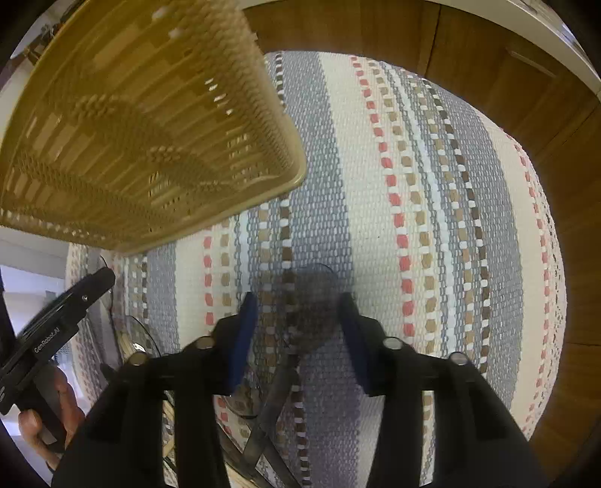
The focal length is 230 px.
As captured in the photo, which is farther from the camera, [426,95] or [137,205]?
[426,95]

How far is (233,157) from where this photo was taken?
0.102 m

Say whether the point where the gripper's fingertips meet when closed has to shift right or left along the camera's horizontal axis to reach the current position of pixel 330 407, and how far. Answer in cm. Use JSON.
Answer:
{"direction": "right", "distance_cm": 1.8}

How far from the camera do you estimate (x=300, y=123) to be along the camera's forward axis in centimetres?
15.5

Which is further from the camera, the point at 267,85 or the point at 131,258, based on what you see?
the point at 131,258

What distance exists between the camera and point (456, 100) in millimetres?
131

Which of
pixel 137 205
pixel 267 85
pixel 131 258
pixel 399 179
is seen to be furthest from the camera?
pixel 131 258

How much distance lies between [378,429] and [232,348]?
0.380ft

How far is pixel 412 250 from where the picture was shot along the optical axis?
125 mm

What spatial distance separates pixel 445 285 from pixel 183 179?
0.510ft

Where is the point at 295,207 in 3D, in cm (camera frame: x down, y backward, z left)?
(-2.3, -14.4, 0.3)

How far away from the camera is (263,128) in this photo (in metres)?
0.089

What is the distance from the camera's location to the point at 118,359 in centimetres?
15.6

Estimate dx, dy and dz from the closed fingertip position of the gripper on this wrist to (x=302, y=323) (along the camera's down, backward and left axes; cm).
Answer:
(1.0, -0.2, -0.1)

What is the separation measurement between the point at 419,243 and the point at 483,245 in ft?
0.158

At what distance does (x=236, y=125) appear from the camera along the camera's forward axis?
0.081 metres

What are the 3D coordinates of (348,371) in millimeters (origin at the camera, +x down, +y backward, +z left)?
(76, -120, -29)

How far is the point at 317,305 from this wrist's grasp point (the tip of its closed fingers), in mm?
9

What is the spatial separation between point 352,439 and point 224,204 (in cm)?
17.7

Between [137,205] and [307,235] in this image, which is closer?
[137,205]

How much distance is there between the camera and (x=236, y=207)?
5.78 inches

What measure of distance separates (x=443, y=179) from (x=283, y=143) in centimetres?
10.5

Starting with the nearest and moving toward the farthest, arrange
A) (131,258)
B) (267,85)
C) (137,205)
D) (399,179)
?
(267,85)
(137,205)
(399,179)
(131,258)

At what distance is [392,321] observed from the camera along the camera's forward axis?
0.120m

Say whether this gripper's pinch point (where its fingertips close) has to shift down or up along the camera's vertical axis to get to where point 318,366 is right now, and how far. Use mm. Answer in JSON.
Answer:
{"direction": "down", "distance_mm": 36}

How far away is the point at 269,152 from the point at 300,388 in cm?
13.7

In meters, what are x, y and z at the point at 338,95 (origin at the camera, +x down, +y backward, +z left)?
(-0.116, -0.153, -0.030)
